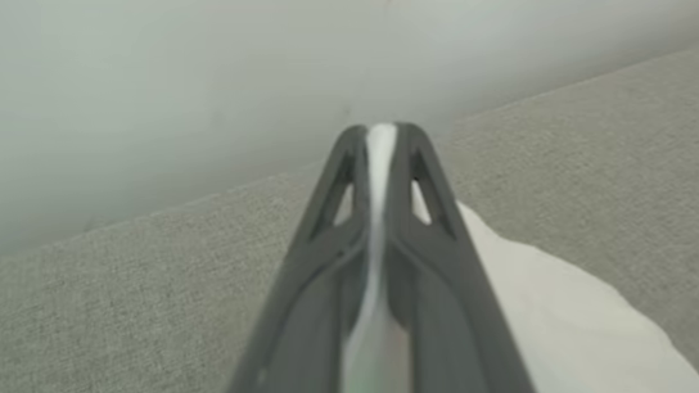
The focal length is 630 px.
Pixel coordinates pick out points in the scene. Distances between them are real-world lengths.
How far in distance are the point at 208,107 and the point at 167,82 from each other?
3.2 centimetres

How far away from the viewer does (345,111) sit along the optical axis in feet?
1.431

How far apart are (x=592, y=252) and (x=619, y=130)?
0.105 metres

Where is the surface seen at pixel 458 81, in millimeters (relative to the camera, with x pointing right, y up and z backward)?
(82, 87, -466)

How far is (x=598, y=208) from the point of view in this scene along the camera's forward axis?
285 mm

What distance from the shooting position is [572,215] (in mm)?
282

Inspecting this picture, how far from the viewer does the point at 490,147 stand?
0.320 m

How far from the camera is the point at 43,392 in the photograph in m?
0.204

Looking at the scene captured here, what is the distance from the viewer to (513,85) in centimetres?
49.6

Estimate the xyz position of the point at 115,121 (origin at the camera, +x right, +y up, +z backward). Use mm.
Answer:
(-135, 44, -364)

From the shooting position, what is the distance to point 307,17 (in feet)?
1.224

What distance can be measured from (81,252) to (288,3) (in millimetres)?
187

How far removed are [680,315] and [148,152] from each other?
11.81 inches

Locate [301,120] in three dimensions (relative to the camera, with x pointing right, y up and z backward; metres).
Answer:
(-0.032, 0.052, -0.425)

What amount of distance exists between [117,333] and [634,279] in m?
0.195

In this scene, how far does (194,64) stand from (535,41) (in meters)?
0.263

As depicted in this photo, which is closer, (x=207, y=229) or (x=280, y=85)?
(x=207, y=229)

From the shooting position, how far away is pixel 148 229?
0.261 metres

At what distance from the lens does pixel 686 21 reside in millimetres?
543
